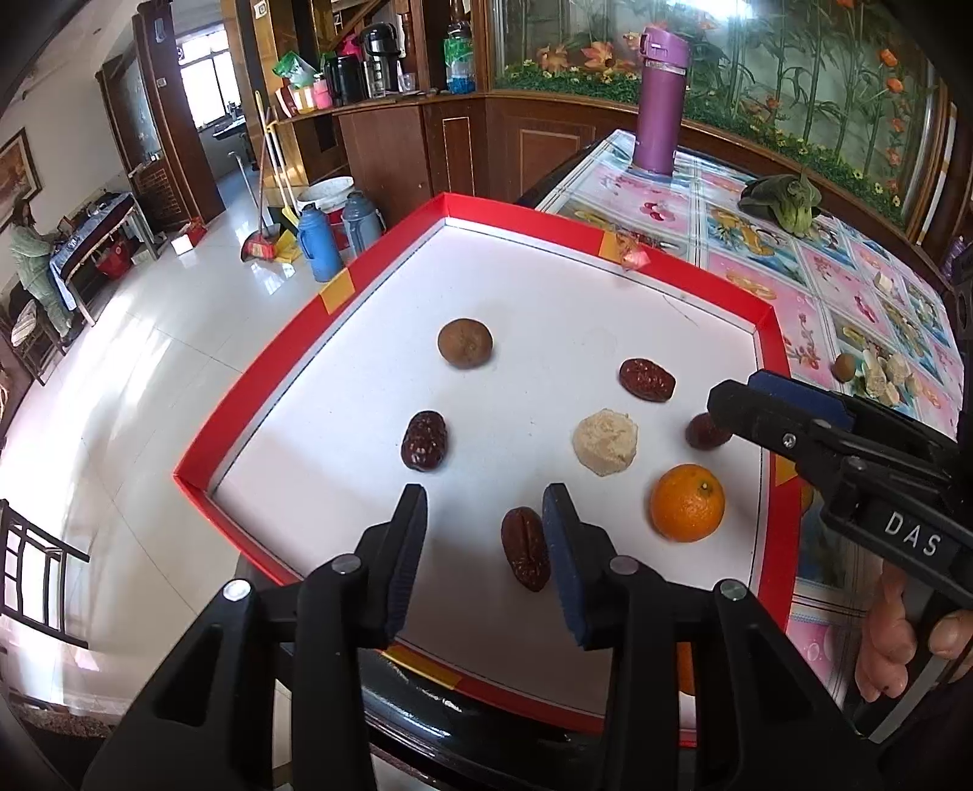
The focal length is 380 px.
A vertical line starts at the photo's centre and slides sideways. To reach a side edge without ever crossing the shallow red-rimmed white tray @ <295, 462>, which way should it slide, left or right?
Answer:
right
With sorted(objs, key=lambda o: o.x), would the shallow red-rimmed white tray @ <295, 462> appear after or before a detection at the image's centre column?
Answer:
before
